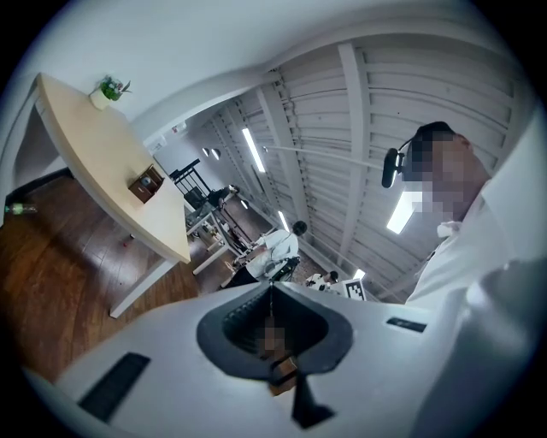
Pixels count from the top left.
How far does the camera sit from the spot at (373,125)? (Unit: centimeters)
116 cm.
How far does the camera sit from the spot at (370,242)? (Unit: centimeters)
246 cm.
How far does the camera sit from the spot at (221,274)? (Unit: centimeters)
241 cm.
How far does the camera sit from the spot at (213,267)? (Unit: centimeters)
231 cm.
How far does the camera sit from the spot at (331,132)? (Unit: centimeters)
170 cm.
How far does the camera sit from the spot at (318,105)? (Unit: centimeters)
151 cm.
